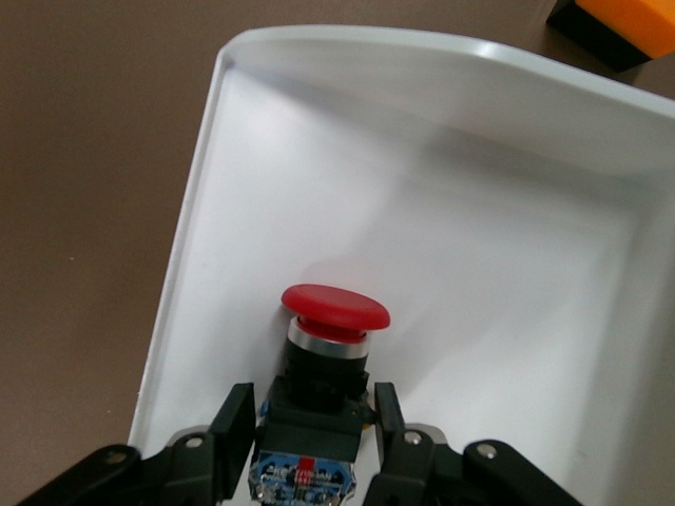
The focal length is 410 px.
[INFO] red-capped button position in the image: column 335, row 305
